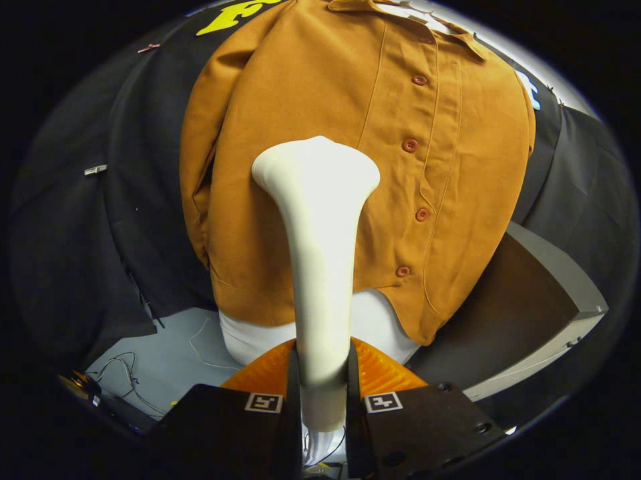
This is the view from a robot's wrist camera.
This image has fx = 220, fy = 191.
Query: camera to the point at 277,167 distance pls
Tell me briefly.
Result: About 14.4 centimeters from the camera.
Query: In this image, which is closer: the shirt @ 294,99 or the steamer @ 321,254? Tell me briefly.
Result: Closer: the steamer
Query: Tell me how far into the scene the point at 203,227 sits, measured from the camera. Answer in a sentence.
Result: Its depth is about 24.2 centimeters.
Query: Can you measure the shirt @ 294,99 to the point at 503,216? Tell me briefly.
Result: 26.4 centimeters
